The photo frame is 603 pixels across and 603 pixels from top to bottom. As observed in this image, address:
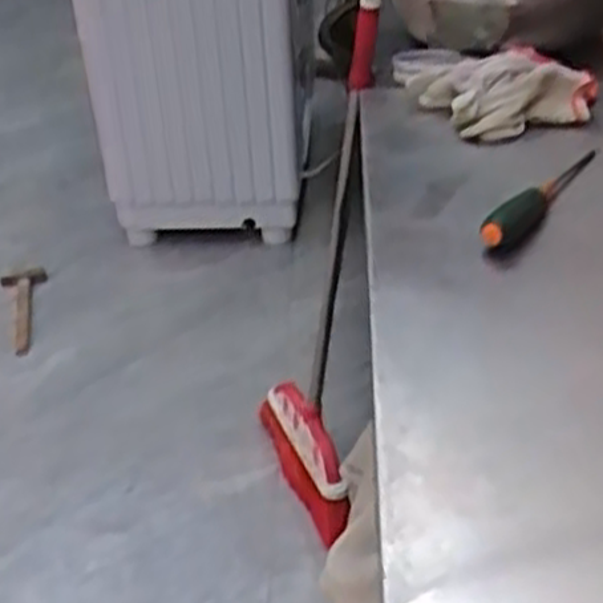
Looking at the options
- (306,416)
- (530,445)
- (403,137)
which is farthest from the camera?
(306,416)

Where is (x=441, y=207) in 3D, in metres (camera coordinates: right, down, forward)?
(0.137, -0.091, 1.010)

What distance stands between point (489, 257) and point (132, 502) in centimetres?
119.6

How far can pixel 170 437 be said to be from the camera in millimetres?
2095

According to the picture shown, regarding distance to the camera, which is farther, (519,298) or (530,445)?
(519,298)

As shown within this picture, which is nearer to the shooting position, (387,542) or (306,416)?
(387,542)

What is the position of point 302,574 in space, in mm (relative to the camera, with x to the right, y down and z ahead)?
(1, 469, 1764)

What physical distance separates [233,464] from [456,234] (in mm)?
1153

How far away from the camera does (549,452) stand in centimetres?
70.6

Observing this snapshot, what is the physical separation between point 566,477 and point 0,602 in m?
1.344

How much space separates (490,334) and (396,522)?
0.242m

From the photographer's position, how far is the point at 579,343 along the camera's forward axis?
82.0cm

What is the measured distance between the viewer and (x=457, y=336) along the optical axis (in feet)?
2.733

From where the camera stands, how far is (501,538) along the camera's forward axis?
0.640m

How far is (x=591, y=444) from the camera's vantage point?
2.343 ft

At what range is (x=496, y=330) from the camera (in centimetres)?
84.8

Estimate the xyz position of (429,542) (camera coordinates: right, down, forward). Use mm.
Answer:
(80, 150, 639)

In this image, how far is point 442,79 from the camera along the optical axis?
3.870 ft

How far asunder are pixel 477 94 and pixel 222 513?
104.4cm

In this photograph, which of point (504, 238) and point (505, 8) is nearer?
point (504, 238)

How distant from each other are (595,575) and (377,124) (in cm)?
72.4

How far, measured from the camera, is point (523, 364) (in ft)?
2.639

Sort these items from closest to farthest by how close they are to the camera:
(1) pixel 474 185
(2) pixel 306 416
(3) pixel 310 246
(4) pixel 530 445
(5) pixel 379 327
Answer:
(4) pixel 530 445 < (5) pixel 379 327 < (1) pixel 474 185 < (2) pixel 306 416 < (3) pixel 310 246
